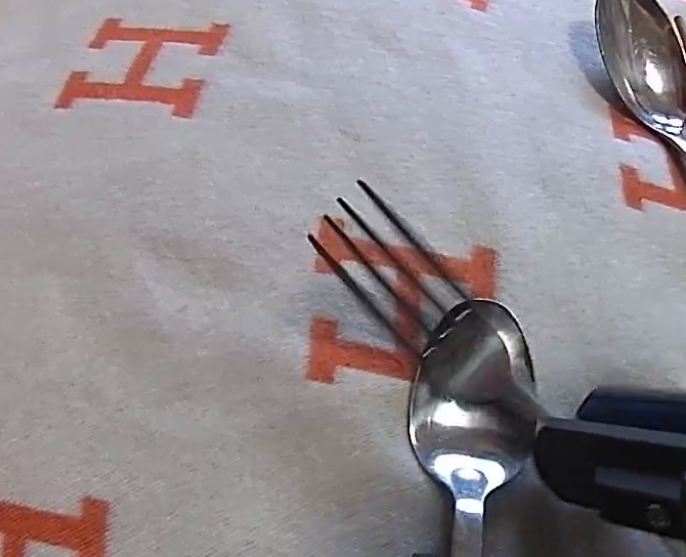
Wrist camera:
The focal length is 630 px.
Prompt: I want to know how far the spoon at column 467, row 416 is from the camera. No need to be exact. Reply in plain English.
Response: 13 cm or so.

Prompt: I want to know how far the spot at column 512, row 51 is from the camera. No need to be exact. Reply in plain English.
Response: 19 cm or so.

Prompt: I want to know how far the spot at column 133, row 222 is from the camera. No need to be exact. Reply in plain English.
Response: 15 cm or so.

